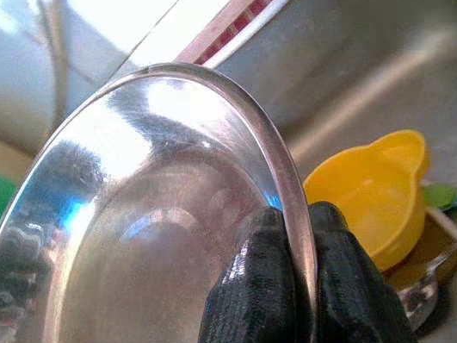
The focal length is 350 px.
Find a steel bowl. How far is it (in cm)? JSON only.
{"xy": [113, 245], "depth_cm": 17.8}
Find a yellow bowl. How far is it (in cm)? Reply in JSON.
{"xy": [371, 180], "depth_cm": 26.9}
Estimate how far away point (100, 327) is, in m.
0.168
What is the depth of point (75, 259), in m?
0.195
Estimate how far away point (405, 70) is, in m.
0.341
